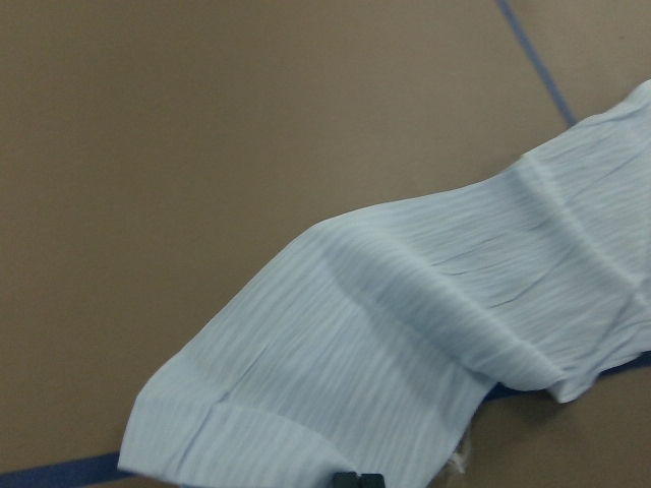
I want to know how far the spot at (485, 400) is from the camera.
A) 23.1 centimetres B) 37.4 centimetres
A)
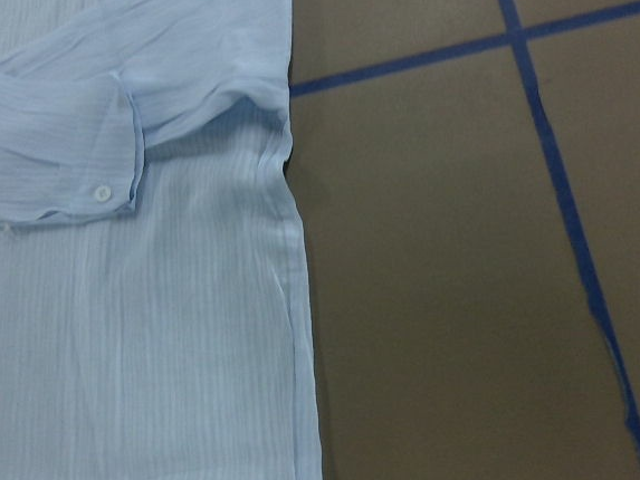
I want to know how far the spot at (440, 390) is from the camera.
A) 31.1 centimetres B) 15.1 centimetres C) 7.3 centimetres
A)
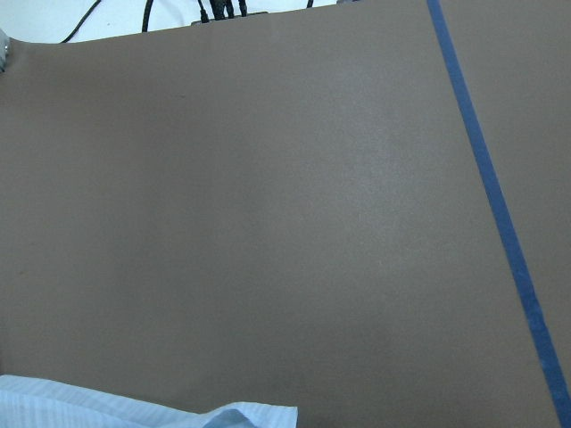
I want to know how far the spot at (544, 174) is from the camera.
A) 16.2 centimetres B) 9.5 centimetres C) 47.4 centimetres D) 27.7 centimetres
D)
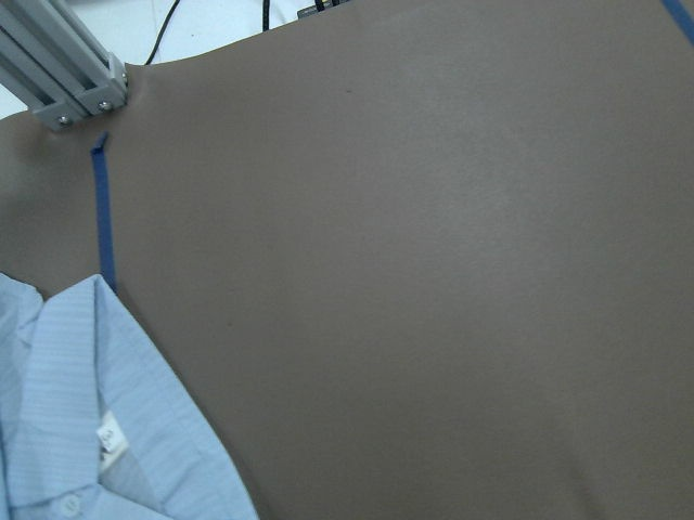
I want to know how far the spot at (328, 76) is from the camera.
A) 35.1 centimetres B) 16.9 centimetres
A)
